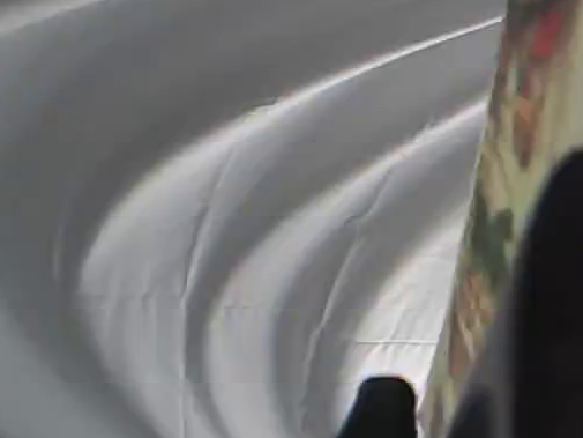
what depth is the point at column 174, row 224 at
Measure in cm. Maybe 194 cm.
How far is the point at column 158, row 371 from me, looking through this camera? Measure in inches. Close to 91 in.
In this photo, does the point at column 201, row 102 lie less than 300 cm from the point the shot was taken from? yes
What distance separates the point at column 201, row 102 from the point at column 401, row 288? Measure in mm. Approximately 601 mm.
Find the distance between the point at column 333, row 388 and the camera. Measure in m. Approximately 2.34 m.
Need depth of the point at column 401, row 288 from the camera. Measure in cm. 205 cm or so.
